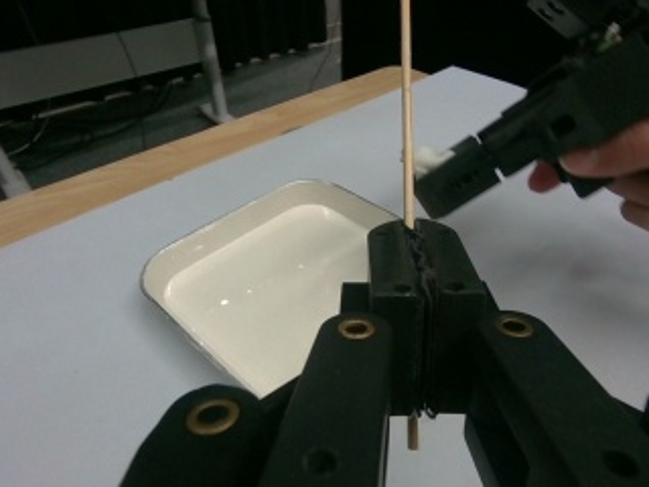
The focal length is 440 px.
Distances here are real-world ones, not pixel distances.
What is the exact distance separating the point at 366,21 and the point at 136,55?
84.7 centimetres

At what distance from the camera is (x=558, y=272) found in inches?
10.92

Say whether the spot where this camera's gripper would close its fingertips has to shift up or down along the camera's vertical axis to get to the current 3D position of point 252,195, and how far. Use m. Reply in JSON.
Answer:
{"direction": "up", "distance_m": 0.045}

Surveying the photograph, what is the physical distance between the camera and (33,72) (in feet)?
4.824

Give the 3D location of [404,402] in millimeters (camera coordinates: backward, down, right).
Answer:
(-78, 29, 14)

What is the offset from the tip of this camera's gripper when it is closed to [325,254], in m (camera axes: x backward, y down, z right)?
(-0.187, 0.000, -0.019)

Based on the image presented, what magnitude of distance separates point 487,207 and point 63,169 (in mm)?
1700

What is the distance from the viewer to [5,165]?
1.482m

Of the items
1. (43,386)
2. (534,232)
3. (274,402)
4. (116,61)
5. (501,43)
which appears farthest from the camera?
(116,61)

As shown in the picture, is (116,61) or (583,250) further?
(116,61)

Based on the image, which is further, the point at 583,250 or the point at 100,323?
the point at 583,250

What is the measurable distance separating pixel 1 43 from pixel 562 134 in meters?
1.886

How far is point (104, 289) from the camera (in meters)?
0.286

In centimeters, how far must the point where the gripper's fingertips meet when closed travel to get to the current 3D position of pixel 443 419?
12.8

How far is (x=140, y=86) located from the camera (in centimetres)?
209.7

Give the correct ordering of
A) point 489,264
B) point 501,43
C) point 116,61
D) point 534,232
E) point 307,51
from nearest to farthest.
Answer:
point 489,264 → point 534,232 → point 501,43 → point 116,61 → point 307,51

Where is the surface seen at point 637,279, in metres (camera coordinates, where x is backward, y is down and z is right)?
(-0.269, 0.023, 0.206)

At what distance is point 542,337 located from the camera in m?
0.066

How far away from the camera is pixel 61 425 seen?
0.218 m

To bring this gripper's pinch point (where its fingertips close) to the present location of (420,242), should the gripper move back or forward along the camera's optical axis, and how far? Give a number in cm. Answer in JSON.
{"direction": "back", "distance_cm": 1.8}

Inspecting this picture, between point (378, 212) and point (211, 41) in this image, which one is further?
point (211, 41)

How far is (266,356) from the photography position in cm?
24.0

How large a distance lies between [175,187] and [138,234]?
5.9 centimetres

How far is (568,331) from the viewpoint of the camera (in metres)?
0.241

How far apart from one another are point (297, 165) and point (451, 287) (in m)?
0.326

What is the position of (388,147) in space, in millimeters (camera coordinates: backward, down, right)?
(-410, -90, 61)
